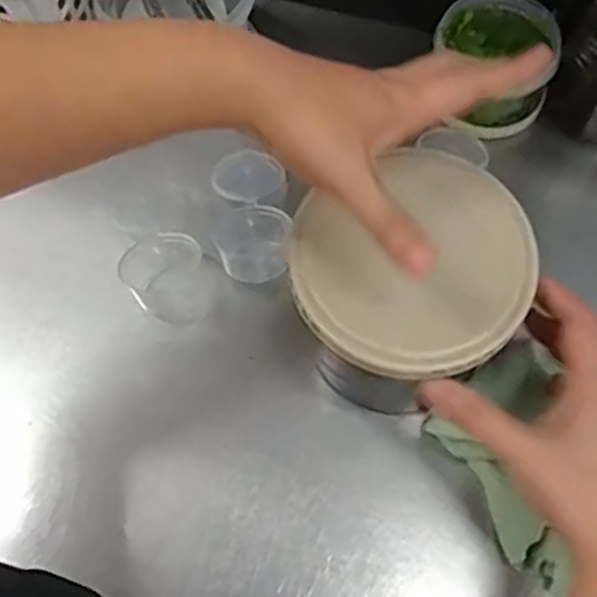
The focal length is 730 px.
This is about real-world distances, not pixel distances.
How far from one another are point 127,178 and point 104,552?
0.240m

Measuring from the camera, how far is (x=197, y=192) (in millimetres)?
503

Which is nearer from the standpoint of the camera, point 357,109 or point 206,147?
point 357,109

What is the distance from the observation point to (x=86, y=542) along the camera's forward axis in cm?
44.0

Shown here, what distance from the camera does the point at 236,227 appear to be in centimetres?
48.6

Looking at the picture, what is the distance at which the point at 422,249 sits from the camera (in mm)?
300

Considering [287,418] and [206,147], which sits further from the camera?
[206,147]

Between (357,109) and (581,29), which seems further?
(581,29)

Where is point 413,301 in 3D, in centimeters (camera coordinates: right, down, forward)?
(5.8, 0.1, 36.7)

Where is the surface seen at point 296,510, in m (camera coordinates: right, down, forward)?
(-0.001, 0.122, 0.431)

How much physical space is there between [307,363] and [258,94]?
0.211 metres

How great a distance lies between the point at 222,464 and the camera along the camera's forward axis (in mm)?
451

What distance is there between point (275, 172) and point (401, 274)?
184mm

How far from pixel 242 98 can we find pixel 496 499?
0.874 ft

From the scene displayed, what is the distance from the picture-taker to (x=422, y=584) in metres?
0.410

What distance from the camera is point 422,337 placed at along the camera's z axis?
1.184 ft

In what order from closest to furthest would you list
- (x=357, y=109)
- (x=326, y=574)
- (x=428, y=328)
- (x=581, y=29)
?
(x=357, y=109), (x=428, y=328), (x=326, y=574), (x=581, y=29)

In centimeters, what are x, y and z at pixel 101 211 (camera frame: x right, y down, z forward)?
(-13.2, -5.9, 49.8)

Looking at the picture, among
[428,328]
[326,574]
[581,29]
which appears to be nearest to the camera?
[428,328]

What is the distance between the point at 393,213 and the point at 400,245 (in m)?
0.014

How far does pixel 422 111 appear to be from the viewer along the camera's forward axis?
31.8 cm

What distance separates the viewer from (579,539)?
311 millimetres

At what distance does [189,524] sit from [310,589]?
0.080 meters
